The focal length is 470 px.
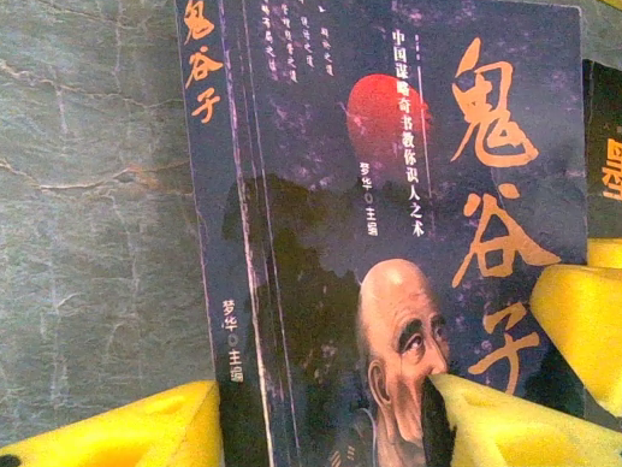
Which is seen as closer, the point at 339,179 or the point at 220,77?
the point at 220,77

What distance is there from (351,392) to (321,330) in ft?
0.059

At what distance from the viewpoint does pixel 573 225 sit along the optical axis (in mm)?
169

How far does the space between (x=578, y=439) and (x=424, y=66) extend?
119mm

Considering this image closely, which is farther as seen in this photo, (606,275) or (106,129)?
(106,129)

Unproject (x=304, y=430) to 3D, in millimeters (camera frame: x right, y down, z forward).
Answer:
(-1, 41, 99)

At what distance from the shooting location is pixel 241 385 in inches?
3.72

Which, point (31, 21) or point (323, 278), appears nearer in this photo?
point (323, 278)

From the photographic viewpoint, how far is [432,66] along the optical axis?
153 mm

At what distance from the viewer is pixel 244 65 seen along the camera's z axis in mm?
103

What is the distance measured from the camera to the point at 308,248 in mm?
109

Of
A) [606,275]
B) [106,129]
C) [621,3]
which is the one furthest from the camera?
[621,3]

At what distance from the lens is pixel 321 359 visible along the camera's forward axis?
106mm

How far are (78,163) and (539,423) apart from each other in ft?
0.432

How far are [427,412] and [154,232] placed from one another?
0.096 m

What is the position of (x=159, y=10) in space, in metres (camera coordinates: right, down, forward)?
(-0.048, -0.070, 0.149)

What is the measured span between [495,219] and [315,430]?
3.71 inches

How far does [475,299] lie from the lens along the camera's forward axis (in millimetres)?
150

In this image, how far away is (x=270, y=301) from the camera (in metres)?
0.097

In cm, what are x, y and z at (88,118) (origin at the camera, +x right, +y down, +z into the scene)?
(-6.5, -3.4, 13.9)

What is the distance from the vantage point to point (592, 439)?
6.5cm

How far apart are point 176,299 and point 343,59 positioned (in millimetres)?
86

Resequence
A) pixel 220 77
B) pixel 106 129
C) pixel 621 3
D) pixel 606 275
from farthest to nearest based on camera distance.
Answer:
pixel 621 3 → pixel 106 129 → pixel 606 275 → pixel 220 77
